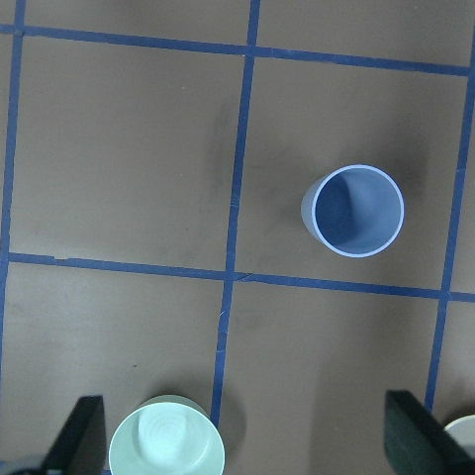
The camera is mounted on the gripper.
shift to point the jaws at the cup at pixel <351, 210> - 0.138 m right, 0.050 m up
the cup at pixel <351, 210> approach depth from the fingertips - 0.333 m
